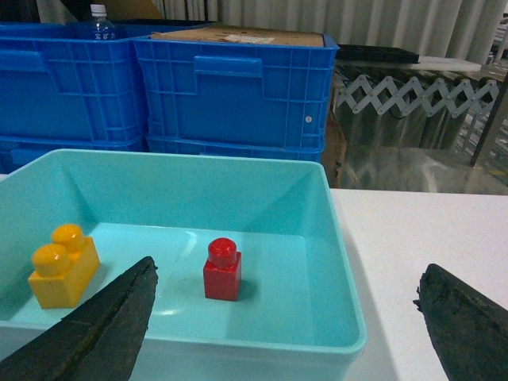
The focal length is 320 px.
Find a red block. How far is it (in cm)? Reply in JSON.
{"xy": [223, 270], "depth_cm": 28.8}
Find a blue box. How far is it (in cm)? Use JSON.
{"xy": [340, 262], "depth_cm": 22.1}
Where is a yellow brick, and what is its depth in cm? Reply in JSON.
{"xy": [62, 265], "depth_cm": 27.5}
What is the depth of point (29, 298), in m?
0.298
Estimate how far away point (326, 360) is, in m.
0.161
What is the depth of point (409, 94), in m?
1.260
